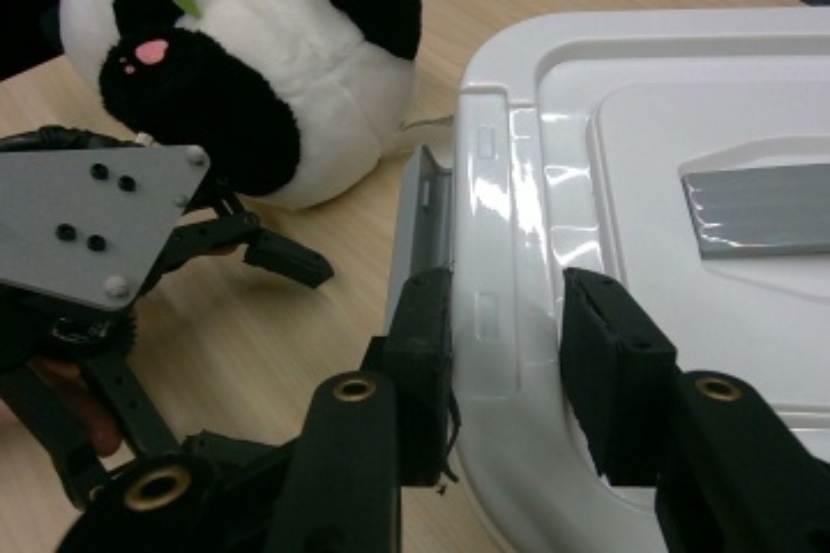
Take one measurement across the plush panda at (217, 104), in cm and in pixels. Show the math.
True size ≈ 14.2 cm
Edges: (104, 104), (409, 104)
Size in pixels = 409 - 104 = 305 px
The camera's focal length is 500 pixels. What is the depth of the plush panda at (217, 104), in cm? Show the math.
Depth = focal length * true size / size in pixels = 500 * 14.2 / 305 = 23.3 cm
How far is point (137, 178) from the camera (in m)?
0.15
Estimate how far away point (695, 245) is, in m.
0.18
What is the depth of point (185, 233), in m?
0.21
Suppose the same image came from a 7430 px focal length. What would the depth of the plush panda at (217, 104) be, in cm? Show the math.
Depth = focal length * true size / size in pixels = 7430 * 14.2 / 305 = 345.9 cm
